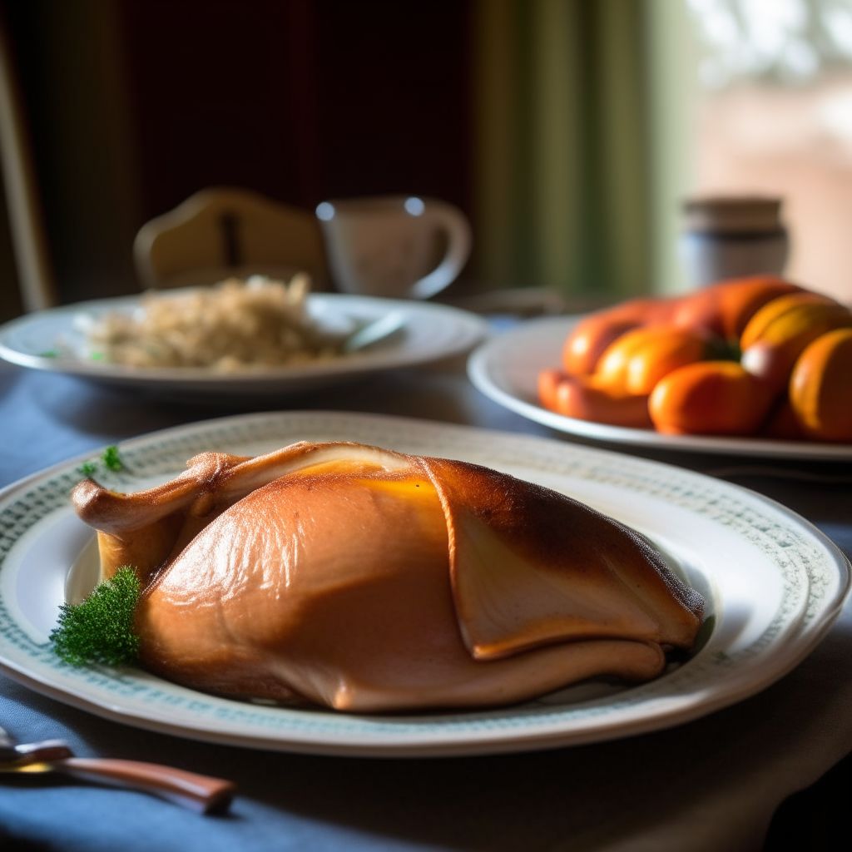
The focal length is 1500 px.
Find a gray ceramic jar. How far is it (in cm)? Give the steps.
Position in the image: (732, 239)
Opposite edges: (677, 246), (786, 231)
Span in the image = √((786 - 677)² + (246 - 231)²) = 110 px
True span ≈ 7.7 cm
Depth = focal length · true span / span in the image = 1500 · 7.7 / 110 = 105.0 cm
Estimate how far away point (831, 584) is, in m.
0.582
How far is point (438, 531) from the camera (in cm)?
56.2
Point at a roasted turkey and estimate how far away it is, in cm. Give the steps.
Position in the image: (384, 582)
Opposite edges: (103, 557), (700, 612)
Span in the image = √((700 - 103)² + (612 - 557)²) = 600 px
True span ≈ 22.4 cm
Depth = focal length · true span / span in the image = 1500 · 22.4 / 600 = 56.0 cm
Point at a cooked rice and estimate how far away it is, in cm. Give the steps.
Position in the image: (217, 329)
Opposite edges: (86, 336), (338, 336)
Span in the image = 338 - 86 = 252 px
True span ≈ 16.6 cm
Depth = focal length · true span / span in the image = 1500 · 16.6 / 252 = 98.8 cm
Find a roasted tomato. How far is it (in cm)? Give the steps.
Position in the image: (710, 400)
Opposite edges: (648, 402), (775, 397)
Span in the image = √((775 - 648)² + (402 - 397)²) = 127 px
True span ≈ 6.6 cm
Depth = focal length · true span / span in the image = 1500 · 6.6 / 127 = 78.0 cm
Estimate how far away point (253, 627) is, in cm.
55.3
